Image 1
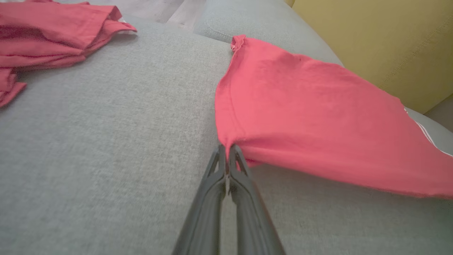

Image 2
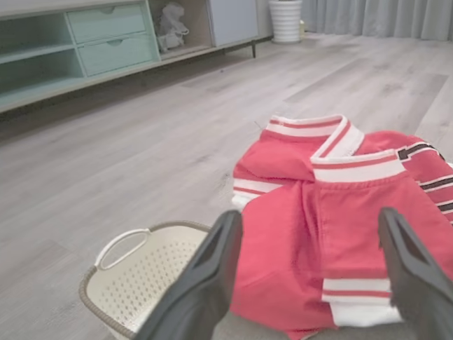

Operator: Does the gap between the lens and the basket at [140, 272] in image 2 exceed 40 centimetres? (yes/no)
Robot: yes
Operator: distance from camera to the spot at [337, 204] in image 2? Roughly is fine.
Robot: 21 centimetres
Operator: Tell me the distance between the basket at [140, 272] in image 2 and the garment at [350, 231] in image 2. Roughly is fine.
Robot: 60 centimetres
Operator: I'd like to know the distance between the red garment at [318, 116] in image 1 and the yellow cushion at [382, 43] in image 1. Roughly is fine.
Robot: 62 centimetres
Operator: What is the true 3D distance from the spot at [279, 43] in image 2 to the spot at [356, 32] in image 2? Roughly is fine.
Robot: 96 centimetres
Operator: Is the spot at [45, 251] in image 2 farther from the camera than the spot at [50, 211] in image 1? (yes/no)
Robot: yes
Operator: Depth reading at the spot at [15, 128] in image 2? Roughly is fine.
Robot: 188 centimetres
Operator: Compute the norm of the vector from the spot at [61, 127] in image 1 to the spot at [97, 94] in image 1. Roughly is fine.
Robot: 4 centimetres
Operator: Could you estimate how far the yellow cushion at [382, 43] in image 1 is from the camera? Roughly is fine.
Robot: 56 centimetres
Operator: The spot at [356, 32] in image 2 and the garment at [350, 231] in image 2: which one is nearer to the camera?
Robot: the garment at [350, 231] in image 2
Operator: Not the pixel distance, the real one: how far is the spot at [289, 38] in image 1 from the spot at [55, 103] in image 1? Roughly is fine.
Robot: 62 centimetres
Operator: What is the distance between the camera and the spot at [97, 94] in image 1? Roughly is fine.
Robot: 16 centimetres
